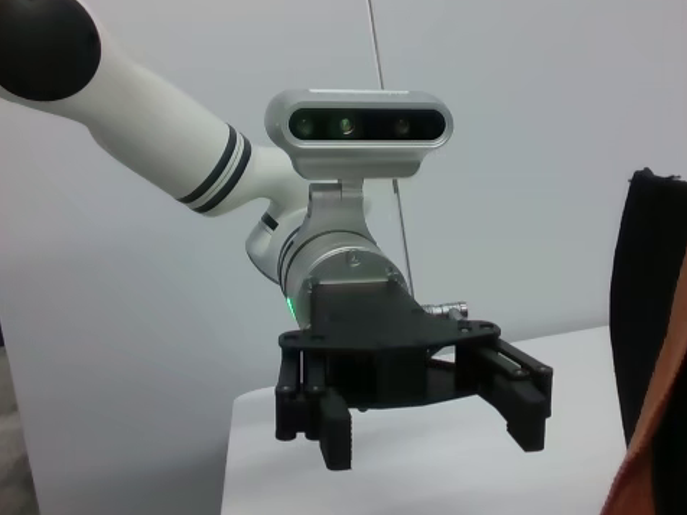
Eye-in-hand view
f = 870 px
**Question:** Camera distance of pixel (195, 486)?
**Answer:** 88.0 centimetres, roughly.

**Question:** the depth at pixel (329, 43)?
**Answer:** It's roughly 83.4 centimetres from the lens.

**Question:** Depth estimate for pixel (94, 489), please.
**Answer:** I'd say 87.1 centimetres.

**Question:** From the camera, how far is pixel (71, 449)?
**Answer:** Roughly 86.5 centimetres from the viewpoint.

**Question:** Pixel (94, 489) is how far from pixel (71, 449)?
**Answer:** The distance is about 4.6 centimetres.

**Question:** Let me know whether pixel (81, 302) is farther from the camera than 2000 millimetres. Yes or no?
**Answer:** no

